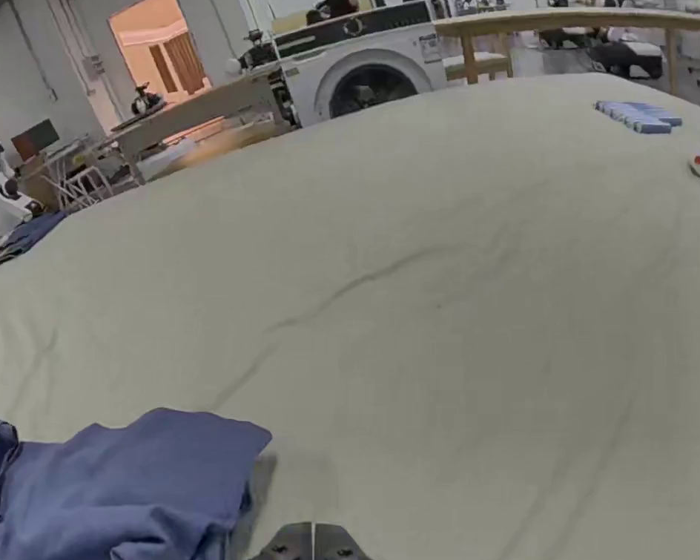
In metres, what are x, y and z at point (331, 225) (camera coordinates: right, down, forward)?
(-0.021, -0.066, 0.505)

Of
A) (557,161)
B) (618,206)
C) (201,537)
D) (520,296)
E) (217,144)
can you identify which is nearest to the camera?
(201,537)

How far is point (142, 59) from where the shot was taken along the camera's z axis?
5.471 meters

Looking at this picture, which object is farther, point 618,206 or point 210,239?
point 210,239

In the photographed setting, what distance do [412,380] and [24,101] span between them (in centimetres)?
667.6

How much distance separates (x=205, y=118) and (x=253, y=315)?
1560 mm

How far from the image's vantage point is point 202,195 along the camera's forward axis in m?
0.803

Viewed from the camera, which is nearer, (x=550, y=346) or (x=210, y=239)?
(x=550, y=346)

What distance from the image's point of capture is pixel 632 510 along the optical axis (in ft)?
0.525

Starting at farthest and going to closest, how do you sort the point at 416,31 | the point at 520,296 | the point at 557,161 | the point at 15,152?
1. the point at 15,152
2. the point at 416,31
3. the point at 557,161
4. the point at 520,296

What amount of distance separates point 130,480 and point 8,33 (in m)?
7.135

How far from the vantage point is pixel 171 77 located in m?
5.711

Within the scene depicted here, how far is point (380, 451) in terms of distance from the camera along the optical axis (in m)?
0.231

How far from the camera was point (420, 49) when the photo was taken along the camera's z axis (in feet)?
4.664

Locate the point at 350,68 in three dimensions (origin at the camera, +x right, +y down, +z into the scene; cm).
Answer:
(1.4, -78.5, 145.5)

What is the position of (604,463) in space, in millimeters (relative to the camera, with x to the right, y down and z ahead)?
(140, 92, 187)

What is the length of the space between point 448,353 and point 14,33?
23.456 feet

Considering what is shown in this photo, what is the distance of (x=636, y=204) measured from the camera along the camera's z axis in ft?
1.281

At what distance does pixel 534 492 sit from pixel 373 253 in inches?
11.16

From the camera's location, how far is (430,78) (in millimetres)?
1489

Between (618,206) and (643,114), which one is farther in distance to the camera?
(643,114)

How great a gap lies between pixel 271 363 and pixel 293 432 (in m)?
0.075

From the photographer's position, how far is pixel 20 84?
4.342m
